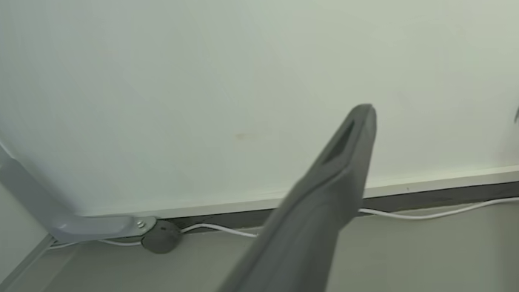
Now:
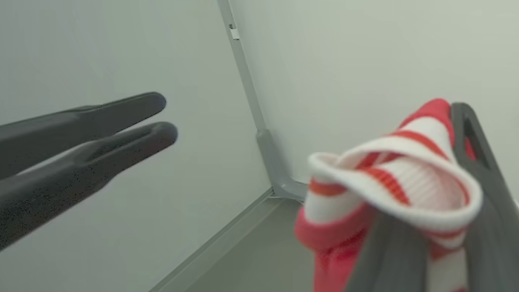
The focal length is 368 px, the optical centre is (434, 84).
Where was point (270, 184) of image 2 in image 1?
[44, 230]
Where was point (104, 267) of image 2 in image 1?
out of view
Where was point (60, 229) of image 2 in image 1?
out of view
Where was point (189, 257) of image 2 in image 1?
out of view
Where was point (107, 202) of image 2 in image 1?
out of view
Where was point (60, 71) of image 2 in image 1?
out of view
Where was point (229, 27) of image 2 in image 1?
out of view
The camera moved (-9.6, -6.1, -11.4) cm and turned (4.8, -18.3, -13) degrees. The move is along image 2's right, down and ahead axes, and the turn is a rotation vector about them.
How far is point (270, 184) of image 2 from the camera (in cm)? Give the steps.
Same point in image 1: (44, 230)
Lens distortion: too large to triangulate
Estimated depth ≈ 86.0 cm
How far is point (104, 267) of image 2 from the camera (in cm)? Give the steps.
Same point in image 1: out of view, so can't triangulate
Estimated depth ≈ 55.5 cm
